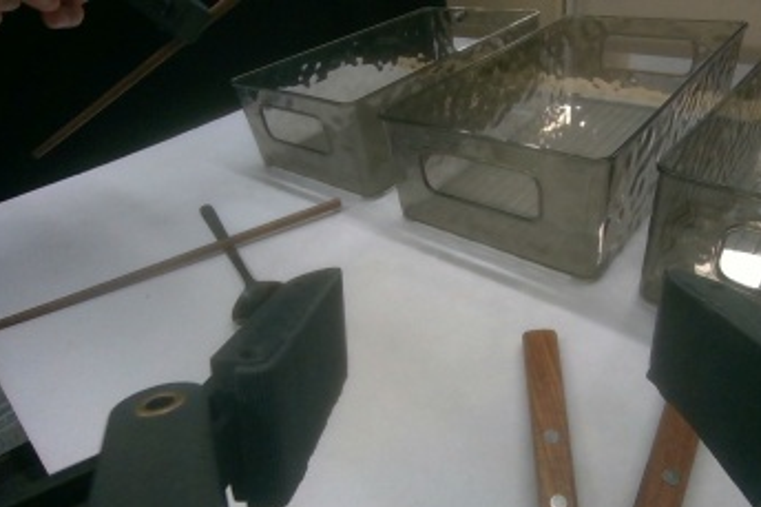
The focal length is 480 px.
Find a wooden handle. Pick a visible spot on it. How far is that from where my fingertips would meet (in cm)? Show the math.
Where the fingertips would meet: pixel (493, 293), depth ≈ 11.2 cm
Wooden handle: pixel (543, 348), depth ≈ 22.5 cm
Forward = object depth - fingertip depth = 22.5 - 11.2 = 11.3 cm
Right of the fingertips ≈ 3.2 cm
Down from the fingertips ≈ 3.2 cm
Straight-line distance = sqrt(forward^2 + right^2 + down^2) = sqrt(11.3^2 + 3.2^2 + 3.2^2) = 12.2 cm
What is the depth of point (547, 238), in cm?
26.9
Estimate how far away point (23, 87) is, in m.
0.465
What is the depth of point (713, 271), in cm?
21.5
